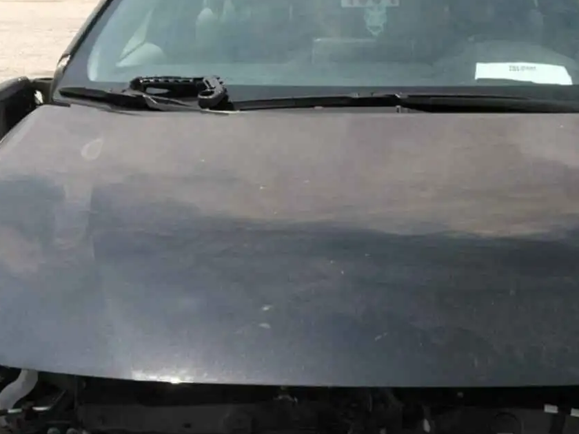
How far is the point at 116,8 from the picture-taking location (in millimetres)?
3280

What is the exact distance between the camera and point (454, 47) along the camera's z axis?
116 inches

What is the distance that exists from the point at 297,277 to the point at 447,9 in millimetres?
1490

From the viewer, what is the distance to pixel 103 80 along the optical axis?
293 centimetres

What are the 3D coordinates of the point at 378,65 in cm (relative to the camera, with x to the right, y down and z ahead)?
(26, -43, 286)

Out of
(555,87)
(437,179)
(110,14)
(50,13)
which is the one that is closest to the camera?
(437,179)

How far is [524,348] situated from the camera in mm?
1715

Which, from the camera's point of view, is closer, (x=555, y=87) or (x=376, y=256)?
(x=376, y=256)

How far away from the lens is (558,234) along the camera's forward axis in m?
1.98

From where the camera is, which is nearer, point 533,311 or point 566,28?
point 533,311

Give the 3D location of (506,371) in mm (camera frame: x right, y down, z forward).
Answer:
(375, 266, 1683)

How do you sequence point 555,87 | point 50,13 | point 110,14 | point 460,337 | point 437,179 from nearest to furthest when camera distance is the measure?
point 460,337, point 437,179, point 555,87, point 110,14, point 50,13

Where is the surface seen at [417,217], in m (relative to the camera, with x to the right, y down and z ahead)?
(0.26, 0.00, 2.05)

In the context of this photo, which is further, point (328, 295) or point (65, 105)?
point (65, 105)

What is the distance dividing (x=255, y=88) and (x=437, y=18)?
0.64 metres

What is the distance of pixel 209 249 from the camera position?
196cm

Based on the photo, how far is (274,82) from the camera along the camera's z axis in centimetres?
281

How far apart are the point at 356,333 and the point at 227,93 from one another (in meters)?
1.18

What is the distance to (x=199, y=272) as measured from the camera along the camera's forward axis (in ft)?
6.22

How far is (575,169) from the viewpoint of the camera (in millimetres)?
2243

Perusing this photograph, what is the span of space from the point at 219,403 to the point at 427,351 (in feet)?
1.32

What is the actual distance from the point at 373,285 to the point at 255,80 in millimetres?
1147

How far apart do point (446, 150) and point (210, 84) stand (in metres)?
0.73
